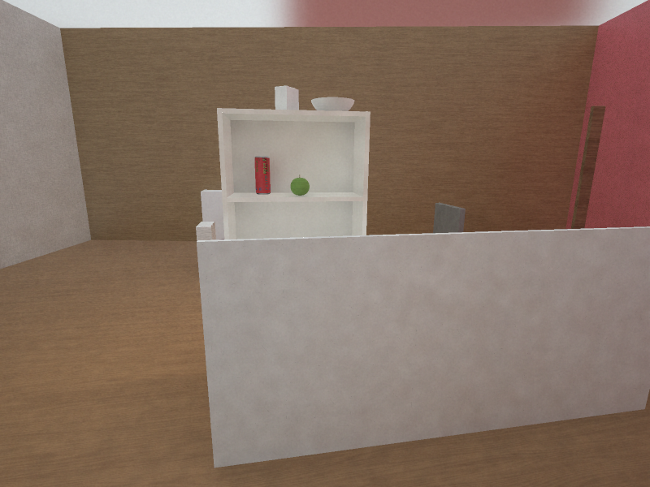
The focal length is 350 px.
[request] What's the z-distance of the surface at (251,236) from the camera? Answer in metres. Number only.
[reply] 1.38
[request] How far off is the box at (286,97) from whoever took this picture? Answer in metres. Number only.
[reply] 1.17
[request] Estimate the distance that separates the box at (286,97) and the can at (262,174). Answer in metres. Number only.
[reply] 0.27
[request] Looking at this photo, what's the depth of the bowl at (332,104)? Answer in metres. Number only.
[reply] 1.16
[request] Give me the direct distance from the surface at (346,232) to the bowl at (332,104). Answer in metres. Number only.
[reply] 0.49
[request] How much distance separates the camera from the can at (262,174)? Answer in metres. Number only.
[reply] 1.25
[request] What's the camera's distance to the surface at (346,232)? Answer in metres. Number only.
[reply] 1.42
